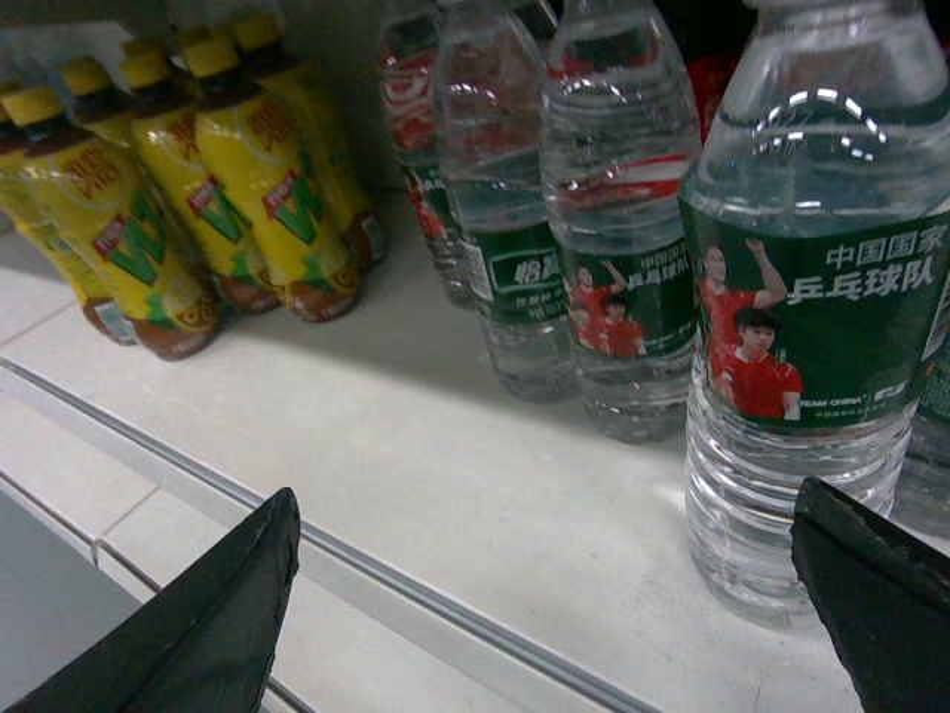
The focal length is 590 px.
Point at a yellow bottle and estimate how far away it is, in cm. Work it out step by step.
Pixel: (86, 186)
Edges: (71, 245), (147, 191)
Size in the image = √((147 - 71)² + (245 - 191)²) = 93 px
Physical size ≈ 6.4 cm
Depth = focal length × physical size / size in the image = 590 × 6.4 / 93 = 40.6 cm
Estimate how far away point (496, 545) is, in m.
0.28
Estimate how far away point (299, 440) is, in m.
0.37
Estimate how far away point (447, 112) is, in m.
0.26
